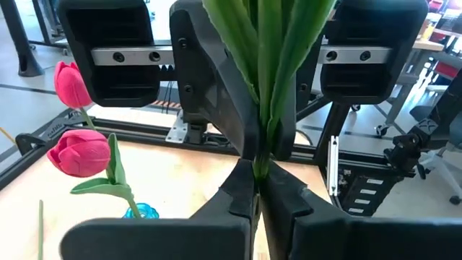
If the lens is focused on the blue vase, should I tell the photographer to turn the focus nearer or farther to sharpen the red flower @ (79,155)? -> Nearer
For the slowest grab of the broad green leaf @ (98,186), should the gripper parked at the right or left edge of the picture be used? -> Right
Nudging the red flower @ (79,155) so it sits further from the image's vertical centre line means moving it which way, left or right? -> Left
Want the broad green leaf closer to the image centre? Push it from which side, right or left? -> Left
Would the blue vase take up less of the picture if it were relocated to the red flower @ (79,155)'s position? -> No
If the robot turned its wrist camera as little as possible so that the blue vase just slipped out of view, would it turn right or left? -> Right
